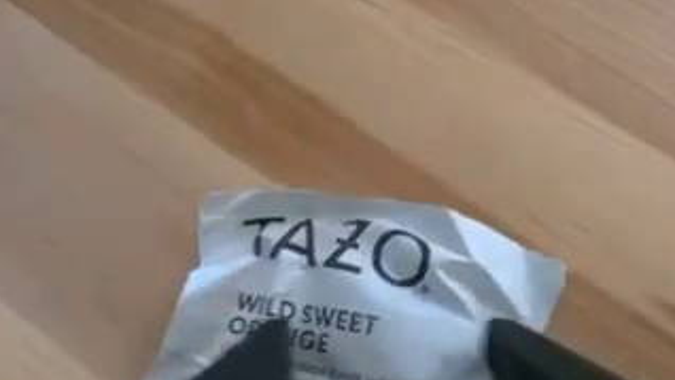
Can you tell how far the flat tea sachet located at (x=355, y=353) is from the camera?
Roughly 94 millimeters from the viewpoint.
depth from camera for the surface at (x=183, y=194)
The camera is 103 millimeters from the surface at (x=183, y=194).
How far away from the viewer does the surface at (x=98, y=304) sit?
That's 99 millimeters.
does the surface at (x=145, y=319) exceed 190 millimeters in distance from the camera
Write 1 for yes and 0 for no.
0
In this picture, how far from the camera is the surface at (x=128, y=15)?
111 millimeters, roughly.
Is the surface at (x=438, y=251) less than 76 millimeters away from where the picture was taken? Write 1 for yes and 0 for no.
0
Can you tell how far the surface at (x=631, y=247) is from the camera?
Roughly 103 millimeters.
